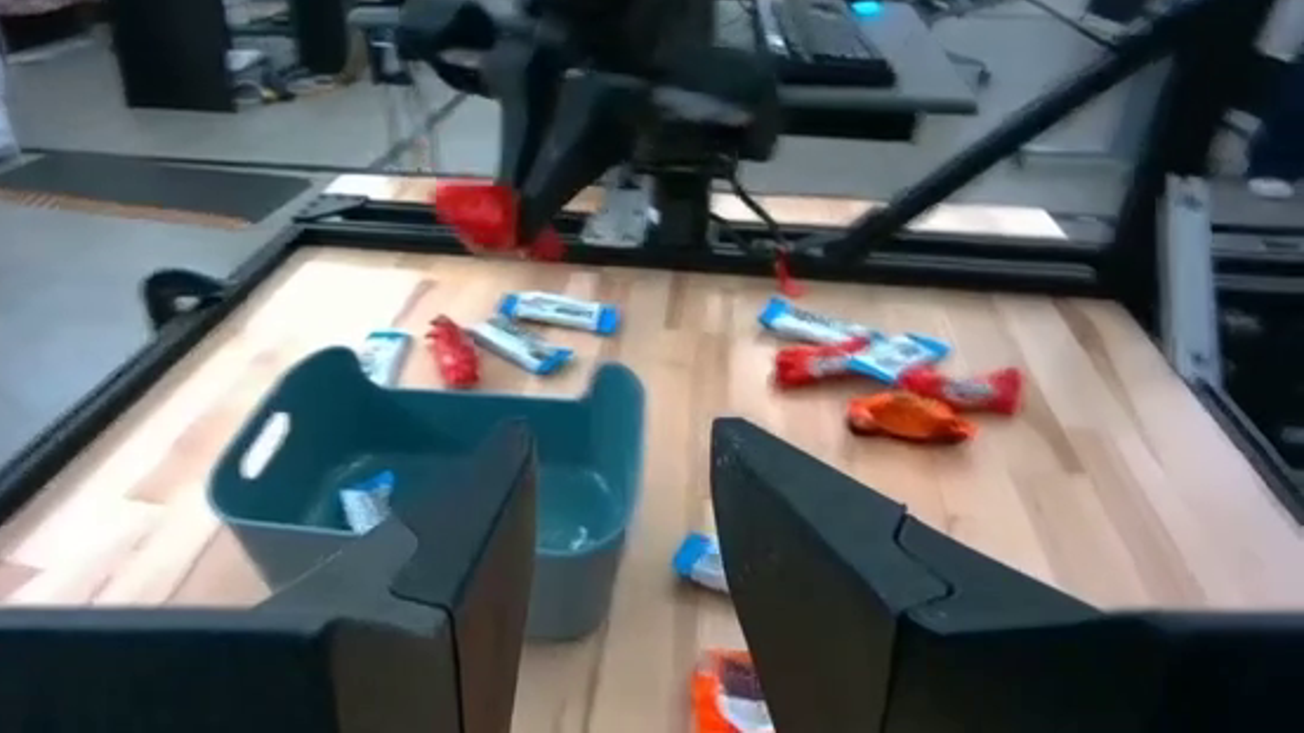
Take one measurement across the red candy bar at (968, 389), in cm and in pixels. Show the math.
Real span ≈ 7.4 cm
Opposite edges: (904, 388), (1019, 391)
Apparent span = √((1019 - 904)² + (391 - 388)²) = 115 px
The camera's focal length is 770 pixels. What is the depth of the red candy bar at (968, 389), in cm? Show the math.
Distance from the camera = focal length · real span / apparent span = 770 · 7.4 / 115 = 49.5 cm
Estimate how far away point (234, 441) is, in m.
0.381
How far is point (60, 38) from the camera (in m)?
5.147
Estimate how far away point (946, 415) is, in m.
0.470
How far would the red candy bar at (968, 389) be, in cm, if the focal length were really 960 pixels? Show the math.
Distance from the camera = focal length · real span / apparent span = 960 · 7.4 / 115 = 61.8 cm
